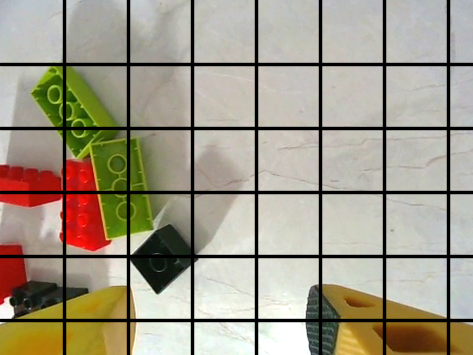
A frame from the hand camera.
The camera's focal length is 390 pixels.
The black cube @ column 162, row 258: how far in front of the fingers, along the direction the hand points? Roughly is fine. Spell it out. Thirteen centimetres.
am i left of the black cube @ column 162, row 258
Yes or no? No.
